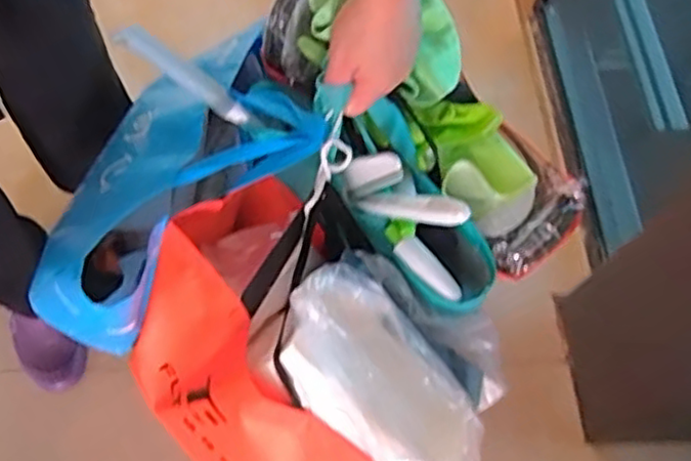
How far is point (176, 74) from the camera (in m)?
0.676
